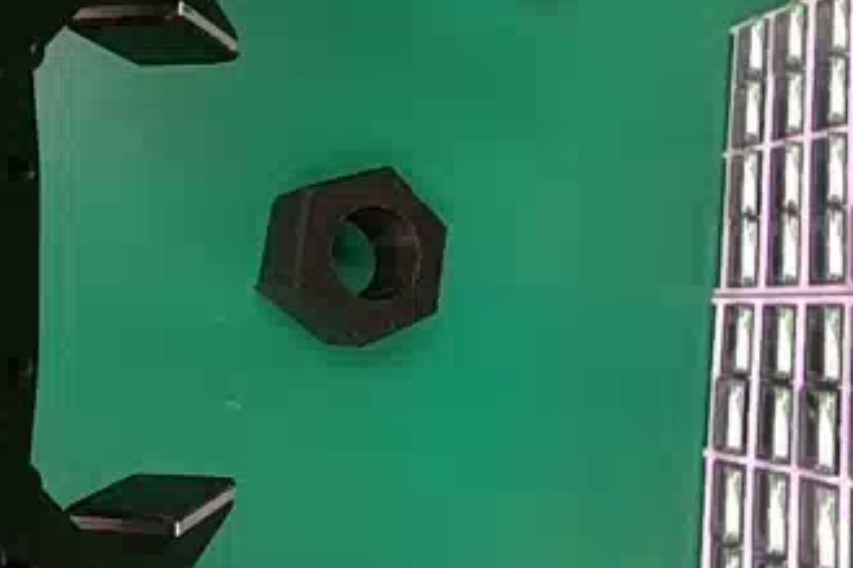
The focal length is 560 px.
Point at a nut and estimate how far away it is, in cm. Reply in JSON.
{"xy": [304, 258], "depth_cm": 26.6}
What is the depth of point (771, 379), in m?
0.547
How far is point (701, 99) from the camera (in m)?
0.616
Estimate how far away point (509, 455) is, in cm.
41.6
